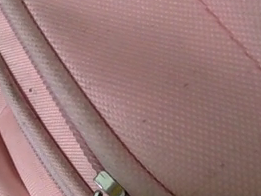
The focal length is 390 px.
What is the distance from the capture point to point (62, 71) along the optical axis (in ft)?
0.260

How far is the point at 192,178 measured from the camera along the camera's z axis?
71mm

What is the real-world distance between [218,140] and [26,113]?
0.154ft

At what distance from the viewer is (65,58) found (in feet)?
0.258

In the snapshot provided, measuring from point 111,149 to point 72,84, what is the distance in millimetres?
15

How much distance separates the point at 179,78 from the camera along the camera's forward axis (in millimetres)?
73

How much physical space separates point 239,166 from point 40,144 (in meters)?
0.046

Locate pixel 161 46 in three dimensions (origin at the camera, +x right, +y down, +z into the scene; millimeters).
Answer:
(6, -10, 75)

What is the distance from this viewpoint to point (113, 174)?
0.076 metres

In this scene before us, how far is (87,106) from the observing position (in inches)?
3.01

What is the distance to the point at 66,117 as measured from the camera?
0.268ft

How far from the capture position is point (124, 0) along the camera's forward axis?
7.8cm

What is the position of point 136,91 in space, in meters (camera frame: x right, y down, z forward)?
(0.001, -0.001, 0.075)

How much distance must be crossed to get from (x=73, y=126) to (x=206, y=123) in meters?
0.027

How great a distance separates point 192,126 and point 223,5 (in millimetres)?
23

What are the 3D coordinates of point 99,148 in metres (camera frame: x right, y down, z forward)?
(-0.006, 0.010, 0.076)

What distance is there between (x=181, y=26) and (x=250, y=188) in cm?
3.1

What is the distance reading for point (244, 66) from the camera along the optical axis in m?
0.070
